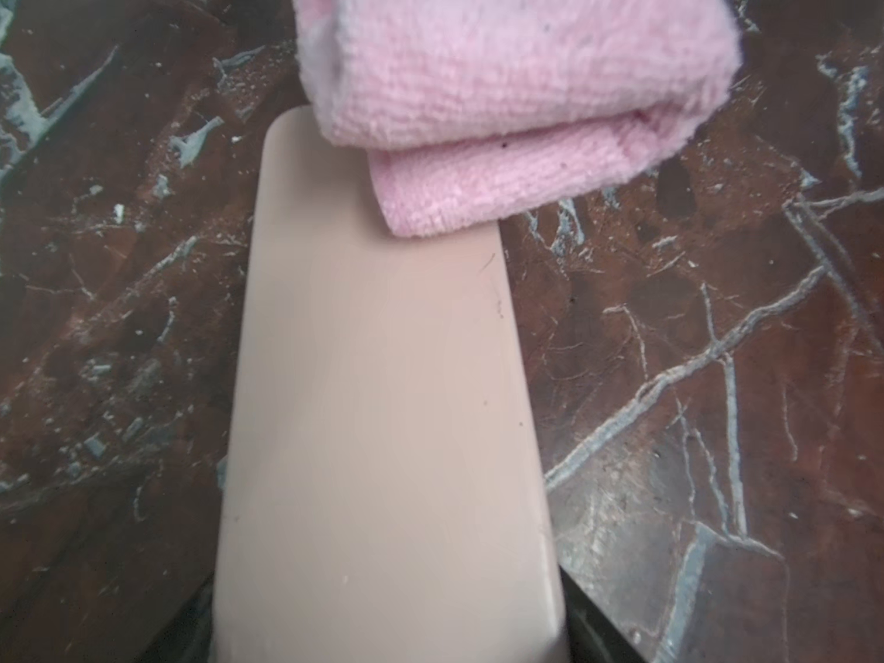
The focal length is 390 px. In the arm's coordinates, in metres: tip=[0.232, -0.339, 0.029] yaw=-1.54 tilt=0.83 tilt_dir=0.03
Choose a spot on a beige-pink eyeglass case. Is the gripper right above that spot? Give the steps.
Beige-pink eyeglass case: at (389, 576)
Where the gripper would land: (386, 571)
Gap right in the picture ≈ 0.000 m
Gap up in the picture ≈ 0.003 m
Picture right, in the arm's axes = (cos(yaw), sin(yaw)) = (cos(-1.54), sin(-1.54)) = (0.031, -1.000)
Picture up, in the arm's axes = (-sin(yaw), cos(yaw)) = (1.000, 0.031)
Move = gap right × picture right + gap up × picture up = 0.000 × (0.031, -1.000) + 0.003 × (1.000, 0.031) = (0.003, 0.000) m
New position = tip + move = (0.232, -0.339) + (0.003, 0.000) = (0.235, -0.339) m
Length of the move = √(0.003² + 0.000²) = 0.003 m
Lined up (within 0.02 m)? 0.003 < 0.02, so yes
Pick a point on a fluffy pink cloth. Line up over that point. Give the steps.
Fluffy pink cloth: at (506, 106)
Where the gripper would land: (386, 571)
Gap right in the picture ≈ 0.024 m
Gap up in the picture ≈ 0.081 m
Picture right, in the arm's axes = (cos(yaw), sin(yaw)) = (cos(-1.54), sin(-1.54)) = (0.031, -1.000)
Picture up, in the arm's axes = (-sin(yaw), cos(yaw)) = (1.000, 0.031)
Move = gap right × picture right + gap up × picture up = 0.024 × (0.031, -1.000) + 0.081 × (1.000, 0.031) = (0.082, -0.021) m
New position = tip + move = (0.232, -0.339) + (0.082, -0.021) = (0.314, -0.360) m
Length of the move = √(0.082² + (-0.021)²) = 0.085 m
Already lined up (within 0.02 m)? 0.085 ≥ 0.02, so no
